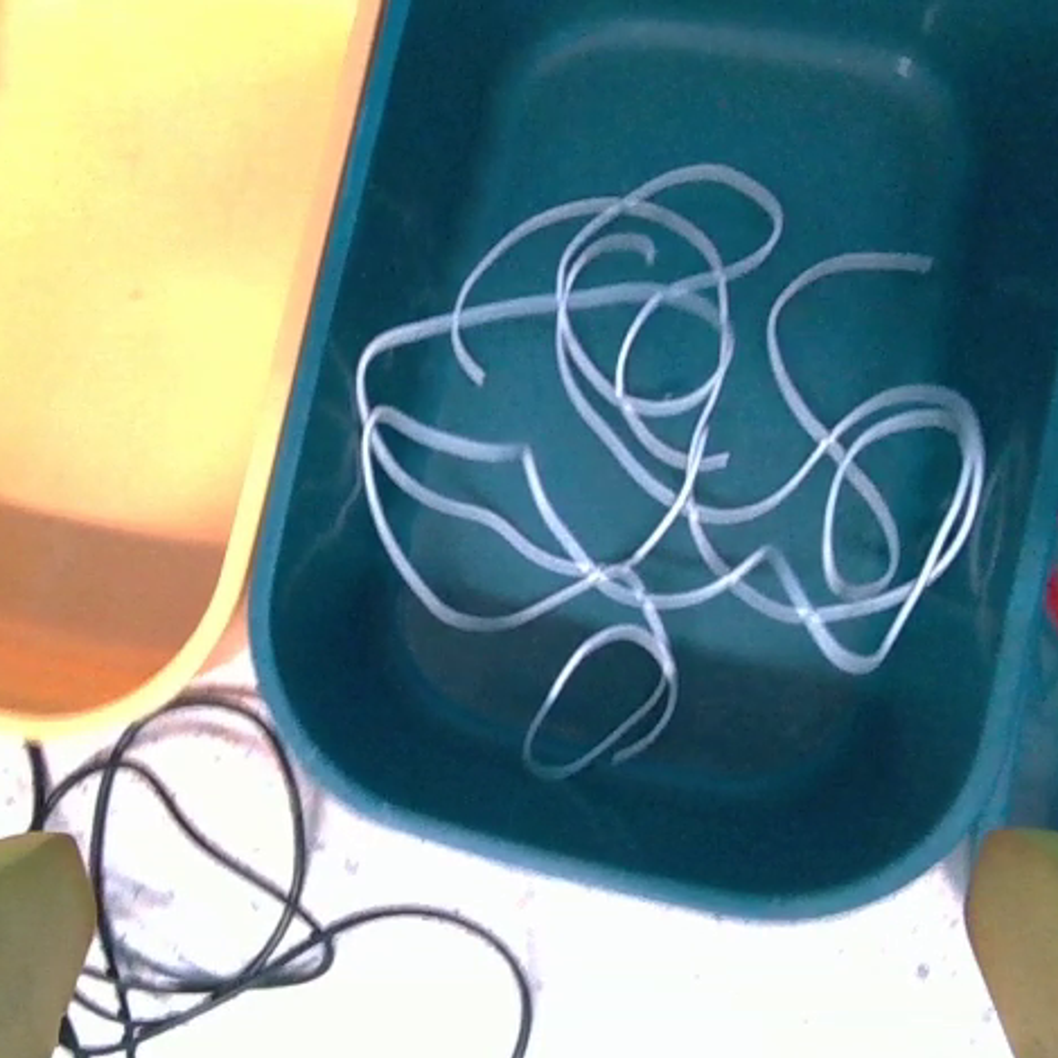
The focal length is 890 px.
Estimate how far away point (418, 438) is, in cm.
25.6
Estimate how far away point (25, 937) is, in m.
0.083
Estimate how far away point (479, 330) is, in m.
0.261
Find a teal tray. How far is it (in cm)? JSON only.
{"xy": [871, 136], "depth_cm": 25.0}
